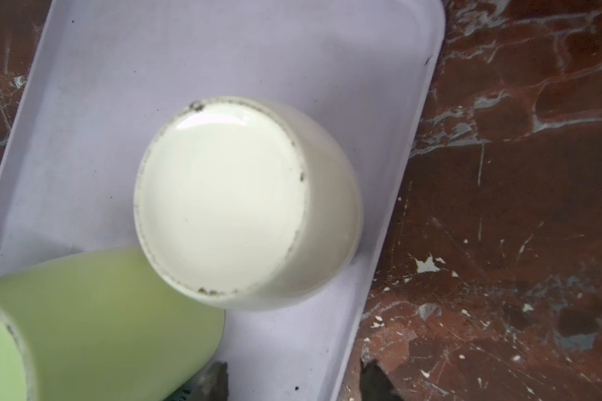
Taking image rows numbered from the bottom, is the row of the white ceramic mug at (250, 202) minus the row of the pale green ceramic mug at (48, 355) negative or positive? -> positive
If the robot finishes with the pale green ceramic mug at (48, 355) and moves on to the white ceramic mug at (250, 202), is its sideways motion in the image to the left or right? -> right
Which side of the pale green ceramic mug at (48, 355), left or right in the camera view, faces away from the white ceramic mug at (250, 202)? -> left
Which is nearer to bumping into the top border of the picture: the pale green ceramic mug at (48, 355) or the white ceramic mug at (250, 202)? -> the white ceramic mug
